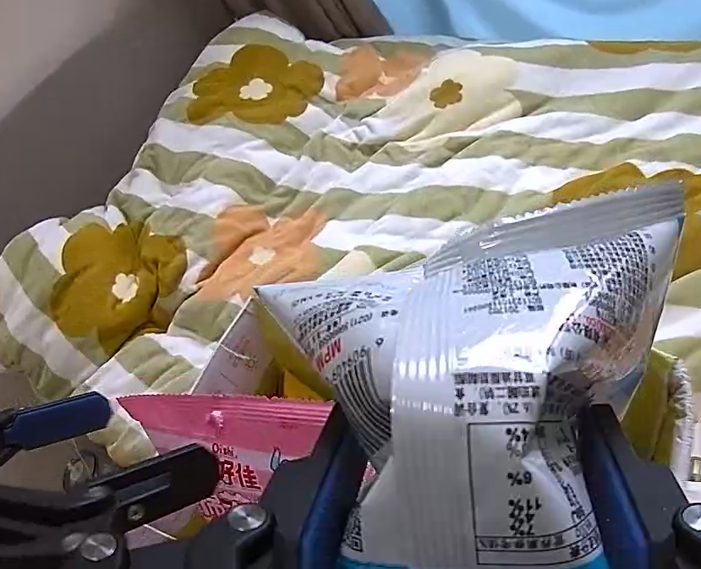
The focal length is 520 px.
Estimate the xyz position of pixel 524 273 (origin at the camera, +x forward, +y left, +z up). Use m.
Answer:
(0.109, -0.038, 0.002)

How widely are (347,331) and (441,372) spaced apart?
1.04 inches

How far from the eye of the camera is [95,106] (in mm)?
1046

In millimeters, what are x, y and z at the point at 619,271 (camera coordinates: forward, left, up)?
(101, -57, 3)

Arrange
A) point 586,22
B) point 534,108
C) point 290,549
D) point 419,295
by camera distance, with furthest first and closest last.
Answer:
point 586,22
point 534,108
point 419,295
point 290,549

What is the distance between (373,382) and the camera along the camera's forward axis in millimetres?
104

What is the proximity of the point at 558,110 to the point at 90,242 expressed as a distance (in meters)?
0.837

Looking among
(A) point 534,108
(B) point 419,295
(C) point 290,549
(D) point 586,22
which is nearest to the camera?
(C) point 290,549

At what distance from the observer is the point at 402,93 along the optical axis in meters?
0.946

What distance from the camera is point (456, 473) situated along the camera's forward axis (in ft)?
0.285

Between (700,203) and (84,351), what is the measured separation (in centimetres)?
94.4

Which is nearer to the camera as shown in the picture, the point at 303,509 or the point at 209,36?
the point at 303,509

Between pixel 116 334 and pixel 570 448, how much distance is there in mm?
835

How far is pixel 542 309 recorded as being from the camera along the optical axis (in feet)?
0.320

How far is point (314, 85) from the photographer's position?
1.033m

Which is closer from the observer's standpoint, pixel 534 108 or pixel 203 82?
pixel 534 108

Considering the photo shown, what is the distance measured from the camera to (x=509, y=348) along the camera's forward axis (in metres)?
0.092

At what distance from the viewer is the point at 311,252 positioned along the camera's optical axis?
803 mm

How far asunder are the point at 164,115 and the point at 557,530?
114.3cm

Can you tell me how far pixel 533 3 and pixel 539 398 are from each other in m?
1.286

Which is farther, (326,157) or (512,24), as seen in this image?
(512,24)

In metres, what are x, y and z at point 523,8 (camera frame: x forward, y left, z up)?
(1.103, -0.396, 0.690)

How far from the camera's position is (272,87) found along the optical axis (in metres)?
1.033
